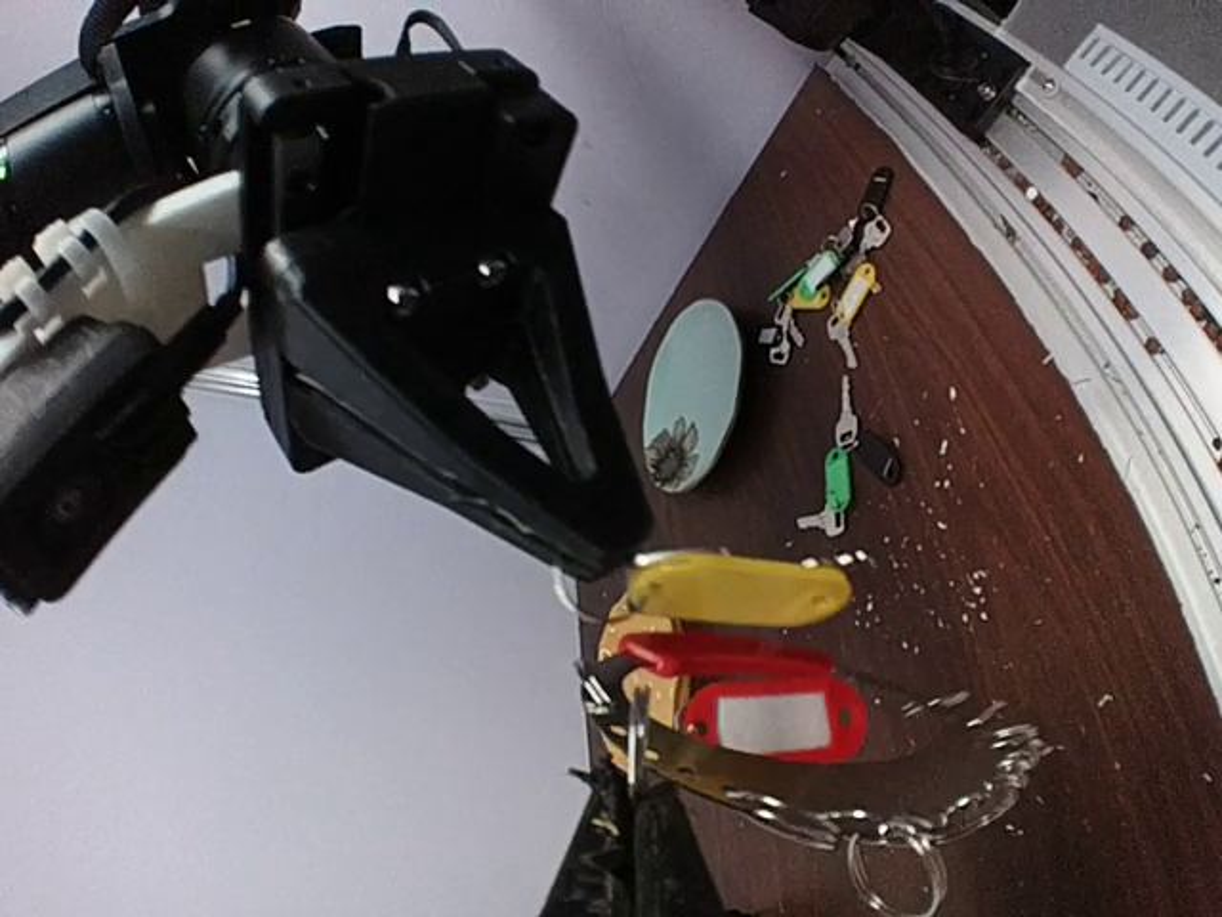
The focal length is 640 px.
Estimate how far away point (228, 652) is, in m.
0.661
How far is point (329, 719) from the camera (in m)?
0.673
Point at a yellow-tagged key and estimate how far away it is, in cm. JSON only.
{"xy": [684, 587], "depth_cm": 11.7}
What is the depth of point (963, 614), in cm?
31.9
